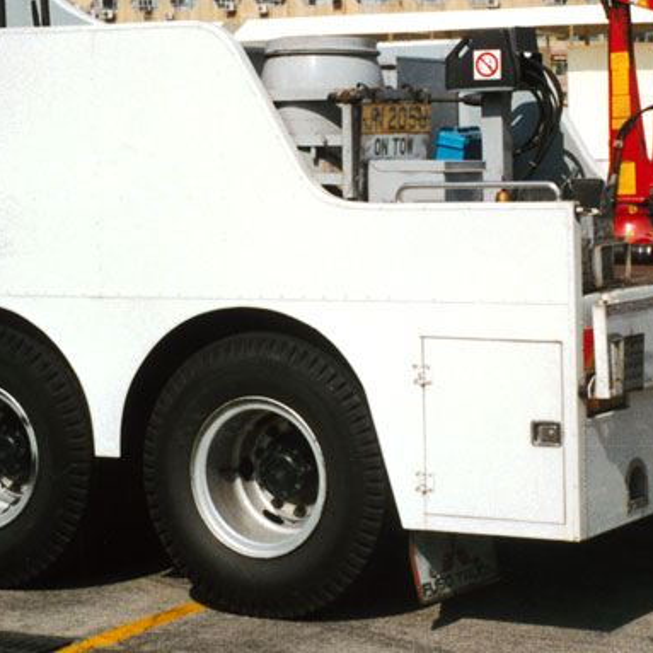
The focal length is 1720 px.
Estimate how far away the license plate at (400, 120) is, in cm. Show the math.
Edges: (360, 118), (431, 117)
True span ≈ 30.3 cm
Span in the image = √((431 − 360)² + (118 − 117)²) = 71 px
Distance from the camera = focal length × true span ÷ span in the image = 1720 × 30.3 ÷ 71 = 734.0 cm
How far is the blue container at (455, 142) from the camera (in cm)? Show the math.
Edges: (434, 144), (481, 144)
True span ≈ 22.3 cm
Span in the image = 481 − 434 = 47 px
Distance from the camera = focal length × true span ÷ span in the image = 1720 × 22.3 ÷ 47 = 816.1 cm
